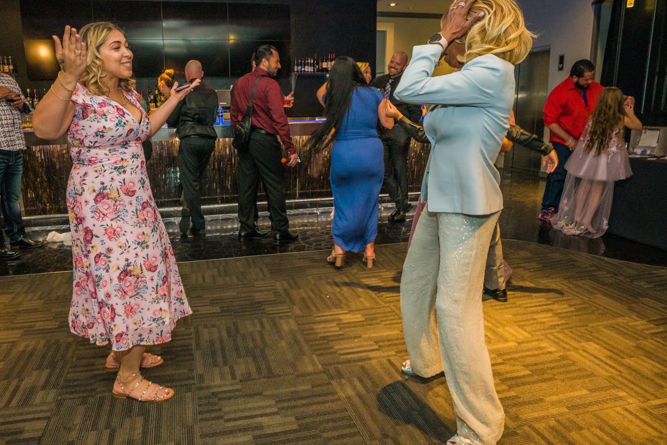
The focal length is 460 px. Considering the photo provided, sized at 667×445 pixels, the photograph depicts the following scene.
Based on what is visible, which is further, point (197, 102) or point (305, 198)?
point (305, 198)

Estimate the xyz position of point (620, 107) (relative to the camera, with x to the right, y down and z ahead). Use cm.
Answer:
(254, -104, 441)

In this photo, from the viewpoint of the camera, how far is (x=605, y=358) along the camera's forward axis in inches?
100

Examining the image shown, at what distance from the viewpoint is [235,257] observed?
12.8ft

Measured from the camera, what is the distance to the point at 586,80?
16.1ft

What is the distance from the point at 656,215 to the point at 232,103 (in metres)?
3.85

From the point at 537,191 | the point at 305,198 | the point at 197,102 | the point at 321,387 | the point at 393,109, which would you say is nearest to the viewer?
the point at 321,387

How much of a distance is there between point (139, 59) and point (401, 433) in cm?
712

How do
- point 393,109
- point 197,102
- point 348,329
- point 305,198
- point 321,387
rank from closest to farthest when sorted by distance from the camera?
1. point 321,387
2. point 348,329
3. point 393,109
4. point 197,102
5. point 305,198

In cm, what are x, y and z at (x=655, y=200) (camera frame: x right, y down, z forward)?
(279, -21, 439)

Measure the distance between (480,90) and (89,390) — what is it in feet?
6.85

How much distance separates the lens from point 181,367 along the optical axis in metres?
2.27

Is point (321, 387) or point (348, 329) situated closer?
point (321, 387)

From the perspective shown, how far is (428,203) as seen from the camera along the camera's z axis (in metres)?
1.77

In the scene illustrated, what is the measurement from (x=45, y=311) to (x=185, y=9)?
605 cm

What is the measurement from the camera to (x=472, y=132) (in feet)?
5.38

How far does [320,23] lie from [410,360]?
281 inches

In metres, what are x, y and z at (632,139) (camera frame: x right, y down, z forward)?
(3.04, -0.87, 5.09)

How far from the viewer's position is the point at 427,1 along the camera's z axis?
34.4 ft

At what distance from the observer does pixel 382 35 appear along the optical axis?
1197cm

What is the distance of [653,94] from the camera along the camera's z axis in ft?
16.6

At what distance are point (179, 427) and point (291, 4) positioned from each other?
24.6 feet

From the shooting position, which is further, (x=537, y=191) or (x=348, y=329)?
(x=537, y=191)
